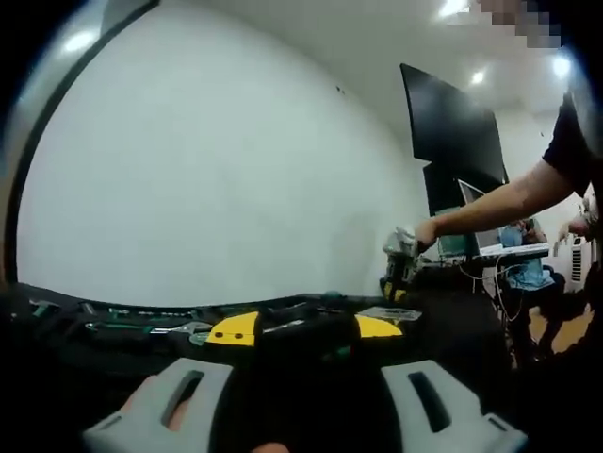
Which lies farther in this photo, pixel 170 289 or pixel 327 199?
pixel 327 199

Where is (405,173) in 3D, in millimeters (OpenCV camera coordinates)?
(1119, -599, 1997)

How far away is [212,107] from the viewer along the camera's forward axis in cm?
64.2

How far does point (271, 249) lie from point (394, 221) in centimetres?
122.3

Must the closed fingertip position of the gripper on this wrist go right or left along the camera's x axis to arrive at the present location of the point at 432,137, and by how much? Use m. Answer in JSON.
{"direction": "right", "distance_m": 0.404}

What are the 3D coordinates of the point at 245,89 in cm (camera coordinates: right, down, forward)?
(-29.2, -66.0, 76.6)

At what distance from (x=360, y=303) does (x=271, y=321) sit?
21.4cm

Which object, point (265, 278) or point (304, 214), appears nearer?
point (265, 278)

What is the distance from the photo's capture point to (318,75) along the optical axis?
1.235 meters

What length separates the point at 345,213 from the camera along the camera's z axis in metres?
1.112

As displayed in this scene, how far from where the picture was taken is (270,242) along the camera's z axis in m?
0.759

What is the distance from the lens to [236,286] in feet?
2.074

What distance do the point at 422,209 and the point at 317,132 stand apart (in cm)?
189.6

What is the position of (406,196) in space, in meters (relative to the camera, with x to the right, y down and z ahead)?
(1.052, -0.311, 1.893)

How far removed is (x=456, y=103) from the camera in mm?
460

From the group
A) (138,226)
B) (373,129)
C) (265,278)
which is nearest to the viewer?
(138,226)

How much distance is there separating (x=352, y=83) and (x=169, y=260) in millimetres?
1982

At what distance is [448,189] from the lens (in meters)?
0.975

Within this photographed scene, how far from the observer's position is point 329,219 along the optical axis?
3.319 ft

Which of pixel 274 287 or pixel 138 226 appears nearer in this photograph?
pixel 138 226

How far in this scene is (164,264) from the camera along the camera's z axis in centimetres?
47.5

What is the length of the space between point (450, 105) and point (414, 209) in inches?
67.80

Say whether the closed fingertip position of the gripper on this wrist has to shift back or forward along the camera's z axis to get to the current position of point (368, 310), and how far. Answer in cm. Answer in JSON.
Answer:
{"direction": "forward", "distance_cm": 23.6}

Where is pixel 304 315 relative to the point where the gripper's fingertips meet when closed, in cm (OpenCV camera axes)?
(0.0, 12.0, 23.2)

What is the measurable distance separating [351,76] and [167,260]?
1961 millimetres

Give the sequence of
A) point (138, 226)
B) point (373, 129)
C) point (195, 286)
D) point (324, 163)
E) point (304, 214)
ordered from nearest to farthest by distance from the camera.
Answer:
point (138, 226)
point (195, 286)
point (304, 214)
point (324, 163)
point (373, 129)

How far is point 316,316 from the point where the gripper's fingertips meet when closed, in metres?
0.254
